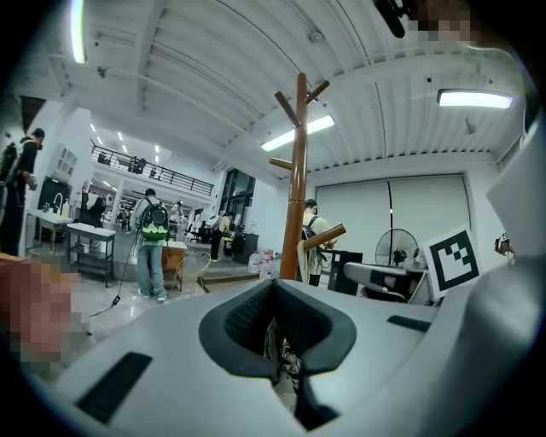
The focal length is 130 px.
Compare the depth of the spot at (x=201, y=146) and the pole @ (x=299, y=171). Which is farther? the spot at (x=201, y=146)
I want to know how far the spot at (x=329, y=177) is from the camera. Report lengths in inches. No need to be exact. 138 inches
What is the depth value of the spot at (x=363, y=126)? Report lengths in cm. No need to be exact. 185 centimeters
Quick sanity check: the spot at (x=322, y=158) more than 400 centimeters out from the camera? no
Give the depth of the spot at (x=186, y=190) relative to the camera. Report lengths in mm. 4087 millimeters
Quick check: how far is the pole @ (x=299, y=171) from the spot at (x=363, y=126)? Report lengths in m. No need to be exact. 2.82 meters
